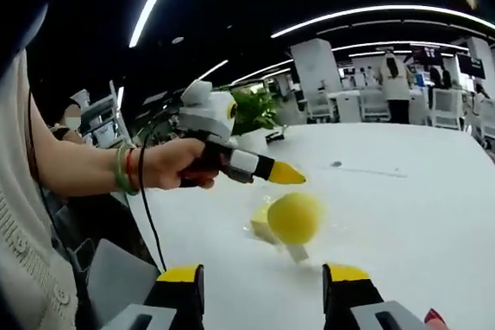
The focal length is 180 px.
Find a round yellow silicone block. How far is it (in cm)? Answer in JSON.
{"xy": [294, 214], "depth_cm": 24.0}
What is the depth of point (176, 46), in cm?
270.5
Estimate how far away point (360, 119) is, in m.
2.645
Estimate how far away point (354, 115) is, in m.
2.666
